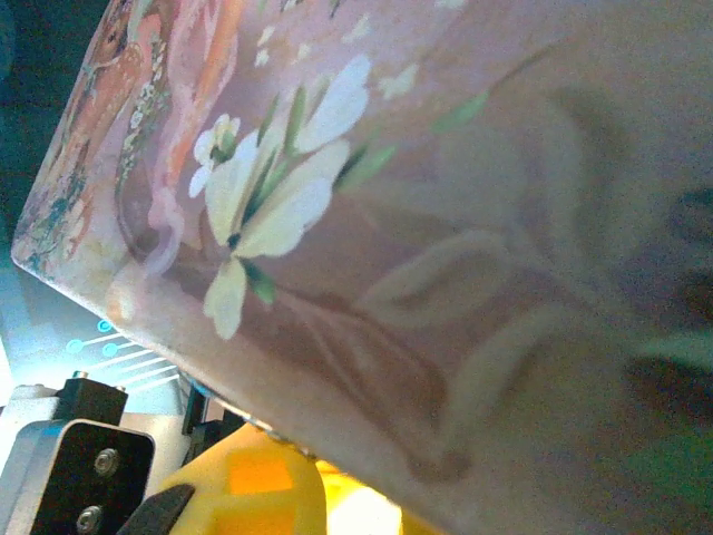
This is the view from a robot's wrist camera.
| depth to the spot at [6, 279] | 50.7 cm |
| viewer distance to the spot at [77, 487] | 14.4 cm |
| nearer to lens (the spot at [49, 308] / the spot at [23, 436]) | the spot at [23, 436] |
| the spot at [6, 279] / the spot at [164, 398] distance | 27.5 cm |
| depth to the spot at [17, 191] | 49.6 cm |
| viewer distance to the spot at [13, 308] | 51.8 cm |
